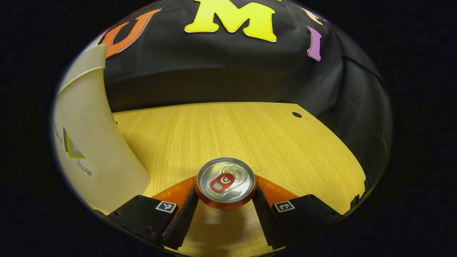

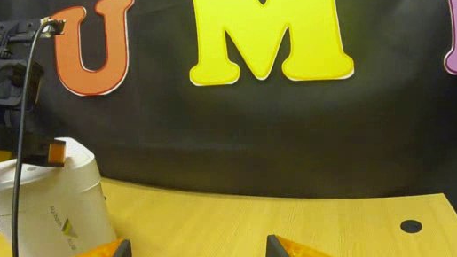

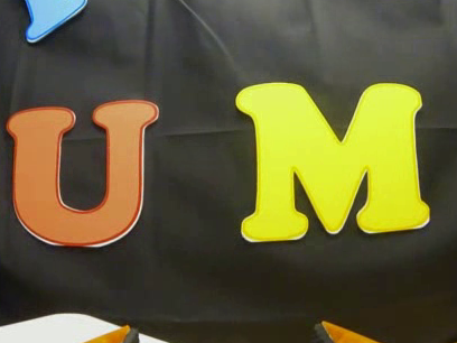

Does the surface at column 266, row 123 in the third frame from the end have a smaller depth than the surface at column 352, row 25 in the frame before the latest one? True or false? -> True.
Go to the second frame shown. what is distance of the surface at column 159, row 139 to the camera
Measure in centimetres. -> 72 centimeters.
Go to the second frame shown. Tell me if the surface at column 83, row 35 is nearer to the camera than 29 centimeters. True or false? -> False.
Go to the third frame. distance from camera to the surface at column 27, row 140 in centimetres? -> 61 centimeters.
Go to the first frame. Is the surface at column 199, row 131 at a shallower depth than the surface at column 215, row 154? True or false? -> False.
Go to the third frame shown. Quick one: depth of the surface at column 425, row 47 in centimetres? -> 62 centimeters.
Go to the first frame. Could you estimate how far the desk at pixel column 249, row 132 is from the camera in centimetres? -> 34 centimeters.
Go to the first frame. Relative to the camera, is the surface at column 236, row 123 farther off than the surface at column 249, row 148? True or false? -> True.
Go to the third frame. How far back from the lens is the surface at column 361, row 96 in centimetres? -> 61 centimeters.
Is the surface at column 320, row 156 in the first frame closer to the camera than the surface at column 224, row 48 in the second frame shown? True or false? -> True.
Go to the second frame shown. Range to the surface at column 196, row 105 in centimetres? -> 66 centimeters.
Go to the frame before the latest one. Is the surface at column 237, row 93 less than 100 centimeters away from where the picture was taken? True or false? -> True.
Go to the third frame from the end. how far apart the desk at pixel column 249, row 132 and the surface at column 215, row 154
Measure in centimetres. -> 13 centimeters.
